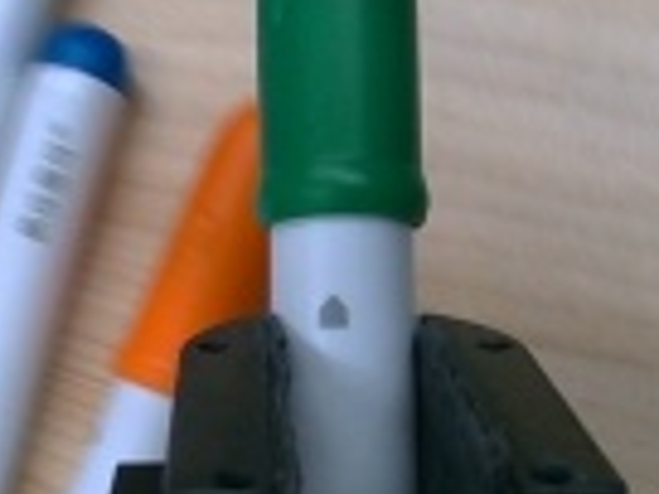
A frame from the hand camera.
Could you estimate how far the spot at x=501, y=162 is from the camera, in mm?
=> 169 mm.
Is the spot at x=617, y=409 at less than 370 mm from the camera?
=> Yes.
How much distance separates the camera from the spot at x=75, y=278, in mm?
=> 167 mm.
Okay, the spot at x=84, y=65 versus the green-capped marker located at x=341, y=230: which one's closer to the camera?
=> The green-capped marker located at x=341, y=230.
How far does the camera sit from the spot at x=239, y=234, in mm?
=> 153 mm.
How far is the spot at x=70, y=176 from where the picture was taken, in mm?
=> 158 mm.
What's the range from the camera to the spot at x=501, y=438, in mm?
=> 79 mm.
